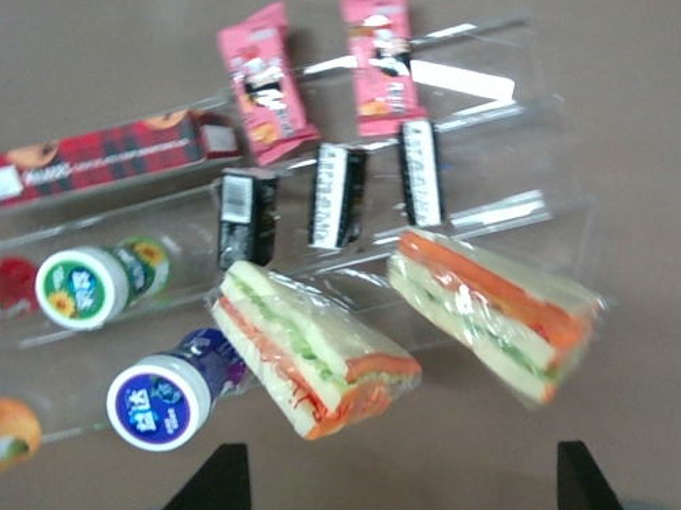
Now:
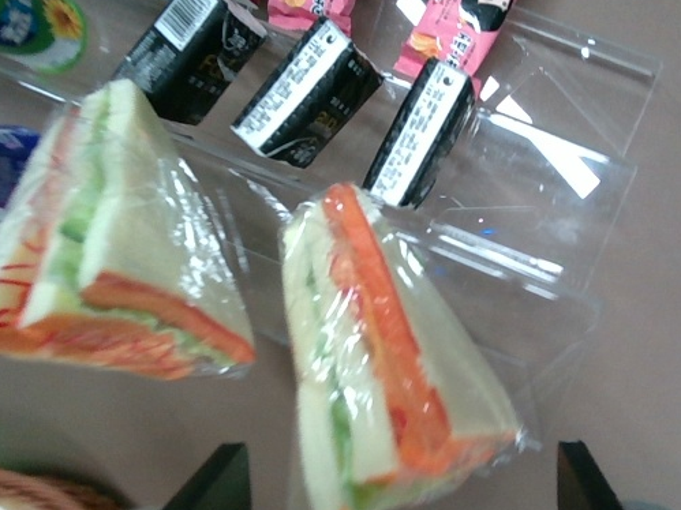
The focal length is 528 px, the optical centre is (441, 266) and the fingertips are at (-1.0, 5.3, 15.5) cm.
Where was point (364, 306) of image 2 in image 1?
[476, 288]
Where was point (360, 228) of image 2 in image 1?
[436, 249]
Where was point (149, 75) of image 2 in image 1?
[240, 250]
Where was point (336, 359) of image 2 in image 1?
[485, 324]
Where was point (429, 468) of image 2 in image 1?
[570, 343]
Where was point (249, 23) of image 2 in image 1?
[264, 175]
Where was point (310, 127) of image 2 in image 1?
[352, 212]
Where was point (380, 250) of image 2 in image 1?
[456, 253]
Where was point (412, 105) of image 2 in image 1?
[406, 158]
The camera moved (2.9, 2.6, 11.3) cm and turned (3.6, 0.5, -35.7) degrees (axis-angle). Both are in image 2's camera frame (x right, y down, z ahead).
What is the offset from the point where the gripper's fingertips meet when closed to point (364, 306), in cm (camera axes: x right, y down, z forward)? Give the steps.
Match in image 1: (476, 288)
Lens distortion: small
Without the rotation = (476, 288) rotated by (-3.6, -0.5, 35.7) degrees = (442, 334)
Parallax in x = 442 - 364 = 78 px
Pixels from centre = 442 - 441 = 1 px
Depth = (focal length · move right - pixels from centre · move ahead) / parallax = (528 · 2.9 - 1 · 11.3) / 78 = (1531.2 - 11.3) / 78 = 1519.9 / 78 = 19.5 cm
Right of the camera = (x - centre x) · depth / focal length = (364 - 441) · 19.5 / 528 = -2.8 cm
Down from the camera = (y - centre y) · depth / focal length = (306 - 266) · 19.5 / 528 = 1.5 cm
Offset = (right, down, depth) - fingertips = (-2.8, 1.5, 19.5) - (-1.0, 5.3, 15.5) = (-1.8, -3.8, 4.0) cm
Is that point where the fingertips would close? no
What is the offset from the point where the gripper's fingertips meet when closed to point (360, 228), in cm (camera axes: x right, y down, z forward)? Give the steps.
Match in image 1: (436, 249)
Lens distortion: small
Without the rotation = (436, 249) rotated by (-3.6, -0.5, 35.7) degrees = (433, 279)
Parallax in x = 433 - 360 = 73 px
Pixels from centre = 433 - 441 = -8 px
Depth = (focal length · move right - pixels from centre · move ahead) / parallax = (528 · 2.9 - (-8) · 11.3) / 73 = (1531.2 - (-90.4)) / 73 = 1621.6 / 73 = 22.2 cm
Right of the camera = (x - centre x) · depth / focal length = (360 - 441) · 22.2 / 528 = -3.4 cm
Down from the camera = (y - centre y) · depth / focal length = (228 - 266) · 22.2 / 528 = -1.6 cm
Offset = (right, down, depth) - fingertips = (-3.4, -1.6, 22.2) - (-1.0, 5.3, 15.5) = (-2.4, -6.9, 6.7) cm
Is that point where the fingertips would close? no
